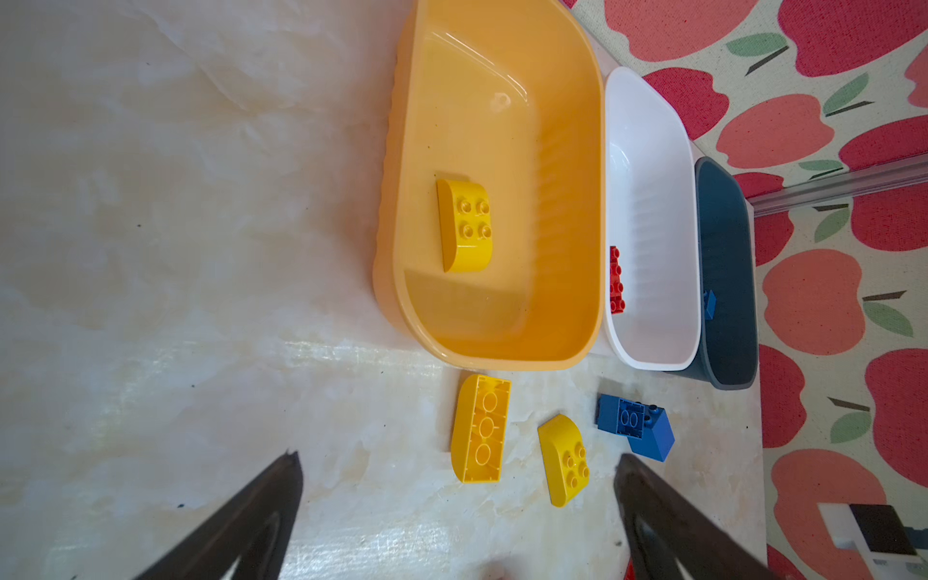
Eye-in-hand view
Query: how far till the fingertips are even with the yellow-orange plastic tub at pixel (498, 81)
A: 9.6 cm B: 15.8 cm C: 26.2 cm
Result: C
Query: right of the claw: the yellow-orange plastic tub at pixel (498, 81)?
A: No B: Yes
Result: B
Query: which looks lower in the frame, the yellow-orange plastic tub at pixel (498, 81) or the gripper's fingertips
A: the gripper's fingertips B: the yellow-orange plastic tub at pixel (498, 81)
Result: A
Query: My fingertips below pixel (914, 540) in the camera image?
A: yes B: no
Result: B
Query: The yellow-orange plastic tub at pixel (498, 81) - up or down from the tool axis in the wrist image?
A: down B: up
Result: B
